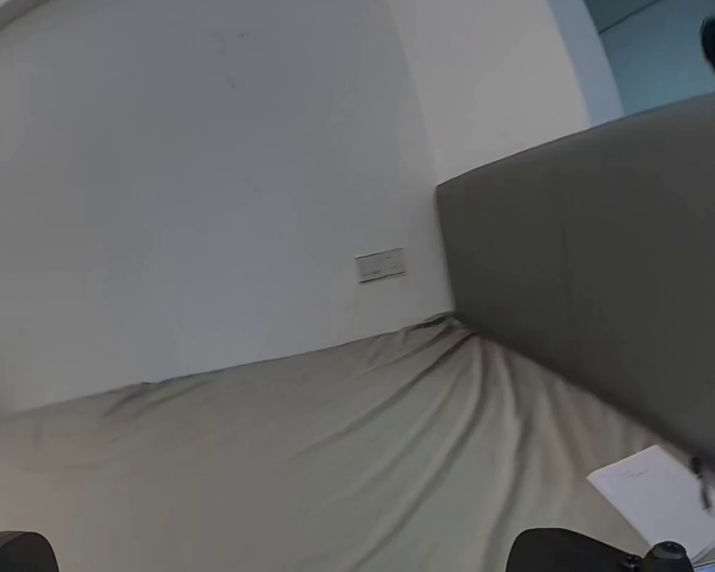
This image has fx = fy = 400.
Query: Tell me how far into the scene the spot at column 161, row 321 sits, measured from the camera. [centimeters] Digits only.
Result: 137
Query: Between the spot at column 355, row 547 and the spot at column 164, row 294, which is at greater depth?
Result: spot at column 164, row 294
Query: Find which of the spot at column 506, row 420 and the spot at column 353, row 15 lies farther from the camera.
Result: spot at column 353, row 15
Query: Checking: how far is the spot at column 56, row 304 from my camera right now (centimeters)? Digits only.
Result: 129
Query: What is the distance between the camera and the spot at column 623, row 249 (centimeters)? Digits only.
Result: 58
